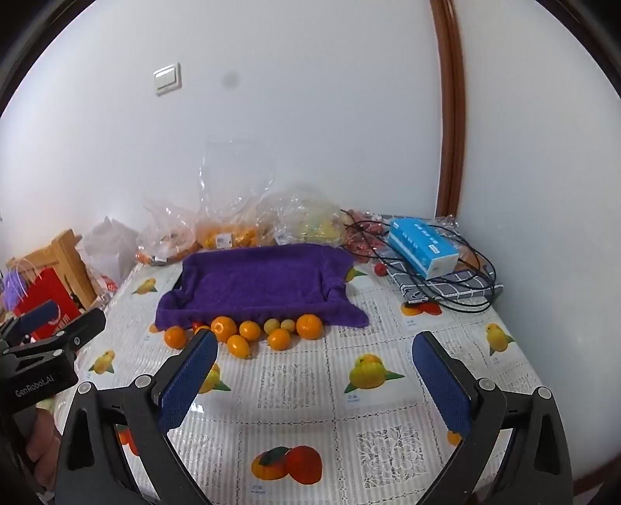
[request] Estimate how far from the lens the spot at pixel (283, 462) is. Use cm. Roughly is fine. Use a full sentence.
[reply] In camera coordinates, the spot at pixel (283, 462) has a depth of 21 cm.
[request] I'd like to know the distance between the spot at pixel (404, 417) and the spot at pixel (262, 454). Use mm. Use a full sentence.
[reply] The distance from the spot at pixel (404, 417) to the spot at pixel (262, 454) is 182 mm.
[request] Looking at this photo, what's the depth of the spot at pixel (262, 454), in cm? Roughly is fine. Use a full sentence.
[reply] The spot at pixel (262, 454) appears at a camera distance of 22 cm.
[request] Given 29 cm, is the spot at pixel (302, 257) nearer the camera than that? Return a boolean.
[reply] False
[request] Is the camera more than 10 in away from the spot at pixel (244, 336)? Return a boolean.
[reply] True
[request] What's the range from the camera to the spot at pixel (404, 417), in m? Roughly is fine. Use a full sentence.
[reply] The spot at pixel (404, 417) appears at a camera distance of 0.24 m.
